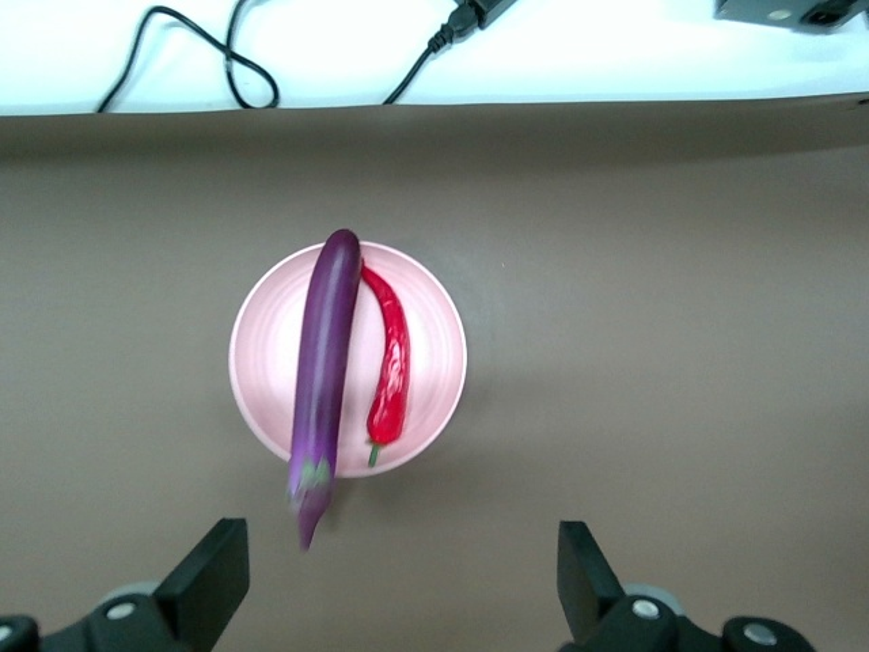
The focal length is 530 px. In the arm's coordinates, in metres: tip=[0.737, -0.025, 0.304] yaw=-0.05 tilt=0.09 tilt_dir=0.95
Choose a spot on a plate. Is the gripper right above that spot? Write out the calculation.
Plate: pixel (266, 332)
Where the gripper would land: (411, 399)
Offset right in the picture ~ -0.123 m
Offset up in the picture ~ 0.061 m
Picture right, in the arm's axes = (cos(yaw), sin(yaw)) = (cos(-0.05), sin(-0.05)) = (0.999, -0.050)
Picture up, in the arm's axes = (-sin(yaw), cos(yaw)) = (0.050, 0.999)
Move = offset right * picture right + offset up * picture up = -0.123 * (0.999, -0.050) + 0.061 * (0.050, 0.999) = (-0.120, 0.067) m
Goal = tip + move = (0.737, -0.025) + (-0.120, 0.067) = (0.617, 0.042) m
Distance to move = sqrt((-0.120)**2 + 0.067**2) = 0.137 m
Lined up (within 0.02 m)? 0.137 >= 0.02, so no
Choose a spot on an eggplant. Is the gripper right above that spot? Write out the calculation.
Eggplant: pixel (330, 302)
Where the gripper would land: (411, 399)
Offset right in the picture ~ -0.060 m
Offset up in the picture ~ 0.083 m
Picture right, in the arm's axes = (cos(yaw), sin(yaw)) = (cos(-0.05), sin(-0.05)) = (0.999, -0.050)
Picture up, in the arm's axes = (-sin(yaw), cos(yaw)) = (0.050, 0.999)
Move = offset right * picture right + offset up * picture up = -0.060 * (0.999, -0.050) + 0.083 * (0.050, 0.999) = (-0.056, 0.086) m
Goal = tip + move = (0.737, -0.025) + (-0.056, 0.086) = (0.681, 0.061) m
Distance to move = sqrt((-0.056)**2 + 0.086**2) = 0.103 m
Lined up (within 0.02 m)? 0.103 >= 0.02, so no
